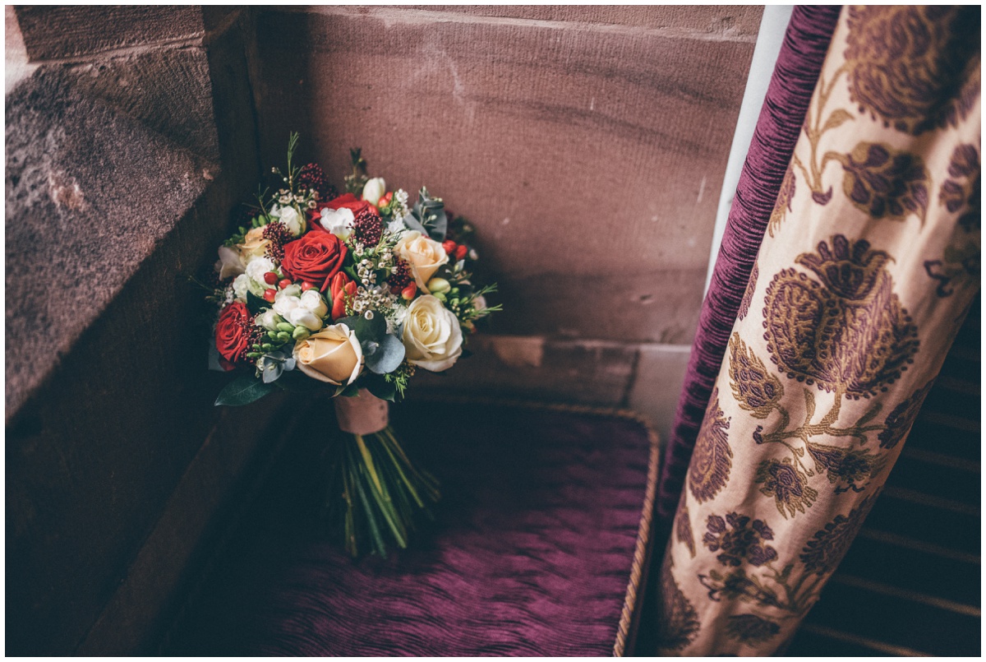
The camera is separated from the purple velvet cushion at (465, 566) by 27.0 inches.
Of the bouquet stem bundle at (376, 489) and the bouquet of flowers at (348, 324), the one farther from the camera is the bouquet stem bundle.
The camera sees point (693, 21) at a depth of 24.5 inches.
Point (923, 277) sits 17.3 inches from the camera.
